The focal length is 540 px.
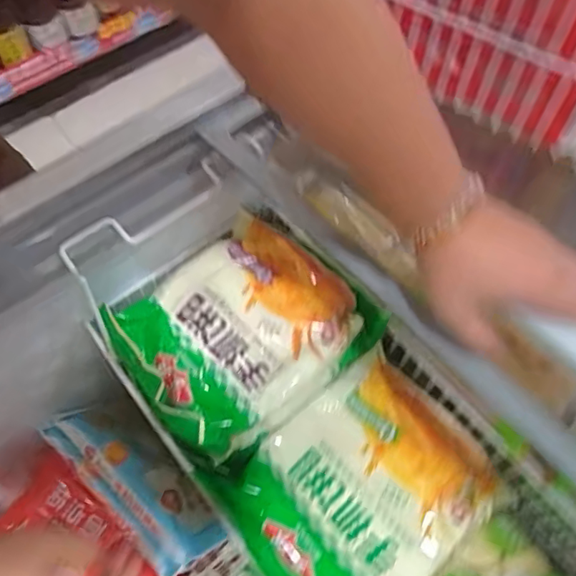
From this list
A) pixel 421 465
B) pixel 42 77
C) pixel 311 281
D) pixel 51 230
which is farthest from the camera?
pixel 42 77

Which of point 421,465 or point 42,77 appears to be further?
point 42,77

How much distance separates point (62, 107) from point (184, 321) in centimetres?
132.3

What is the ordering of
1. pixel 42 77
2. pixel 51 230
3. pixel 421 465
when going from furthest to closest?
pixel 42 77, pixel 421 465, pixel 51 230

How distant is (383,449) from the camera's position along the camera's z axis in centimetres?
57.8

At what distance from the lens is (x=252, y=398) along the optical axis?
56.3 cm

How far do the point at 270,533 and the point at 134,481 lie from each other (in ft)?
0.762

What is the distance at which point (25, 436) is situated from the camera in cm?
70.9

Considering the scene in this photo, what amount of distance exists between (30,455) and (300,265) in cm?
47.4

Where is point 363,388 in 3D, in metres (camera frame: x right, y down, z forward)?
(0.083, 0.114, 0.612)

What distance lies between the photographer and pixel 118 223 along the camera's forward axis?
1.800 ft

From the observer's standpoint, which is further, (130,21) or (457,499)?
(130,21)

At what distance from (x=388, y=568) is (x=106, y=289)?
16.35 inches

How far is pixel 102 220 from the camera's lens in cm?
54.5

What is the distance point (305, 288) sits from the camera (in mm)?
629

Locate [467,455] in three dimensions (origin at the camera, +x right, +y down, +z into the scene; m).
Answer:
(0.196, 0.187, 0.608)

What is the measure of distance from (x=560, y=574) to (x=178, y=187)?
22.44 inches

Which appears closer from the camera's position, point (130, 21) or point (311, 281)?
point (311, 281)

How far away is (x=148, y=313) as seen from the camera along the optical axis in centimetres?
62.3

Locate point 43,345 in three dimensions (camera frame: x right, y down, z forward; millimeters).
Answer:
(-283, 67, 601)

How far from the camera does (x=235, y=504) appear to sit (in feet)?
1.742

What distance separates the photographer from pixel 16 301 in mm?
521

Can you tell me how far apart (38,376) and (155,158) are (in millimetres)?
304
